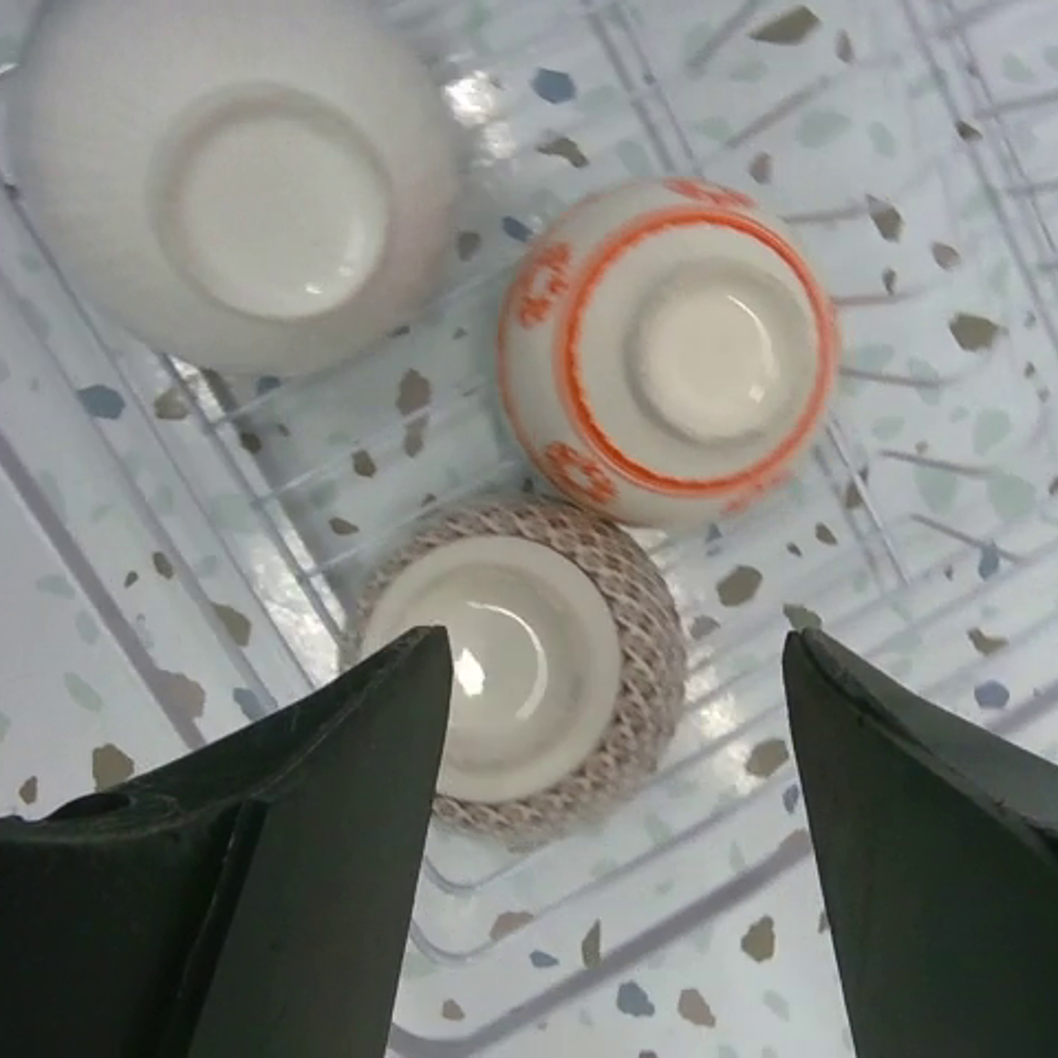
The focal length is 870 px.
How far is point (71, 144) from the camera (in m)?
0.200
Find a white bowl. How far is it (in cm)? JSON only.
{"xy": [234, 166], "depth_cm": 20.1}
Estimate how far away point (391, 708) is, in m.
0.113
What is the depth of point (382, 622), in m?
0.244
